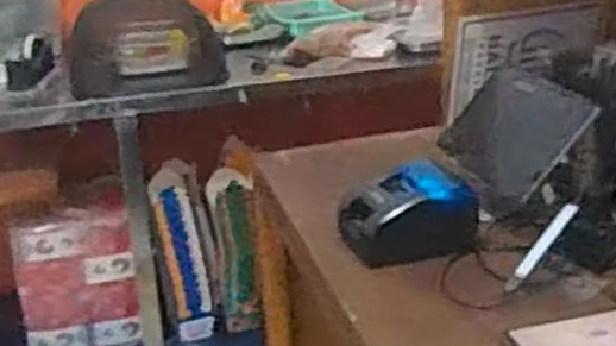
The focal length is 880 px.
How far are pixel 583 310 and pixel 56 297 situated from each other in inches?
59.27

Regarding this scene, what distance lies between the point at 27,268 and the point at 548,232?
4.652 feet

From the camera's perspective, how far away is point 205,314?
2265 millimetres

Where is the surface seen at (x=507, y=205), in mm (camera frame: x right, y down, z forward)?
(276, 44, 1224)

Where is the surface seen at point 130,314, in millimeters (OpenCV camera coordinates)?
(-450, 358, 2231)

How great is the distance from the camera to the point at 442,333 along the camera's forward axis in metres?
0.93

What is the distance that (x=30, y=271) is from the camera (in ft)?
6.89

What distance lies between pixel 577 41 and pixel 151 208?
109.8cm

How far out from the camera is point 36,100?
1947mm

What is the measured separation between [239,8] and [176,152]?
0.45 metres

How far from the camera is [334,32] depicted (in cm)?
206.5

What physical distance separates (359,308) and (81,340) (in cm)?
138.8

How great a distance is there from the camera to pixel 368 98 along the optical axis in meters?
2.19

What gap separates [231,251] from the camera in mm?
2269

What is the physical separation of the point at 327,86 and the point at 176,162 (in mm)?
417

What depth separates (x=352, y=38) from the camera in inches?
81.01

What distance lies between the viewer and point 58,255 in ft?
6.95

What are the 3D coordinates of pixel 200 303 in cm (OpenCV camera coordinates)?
(-27.6, 33.5, 225.6)
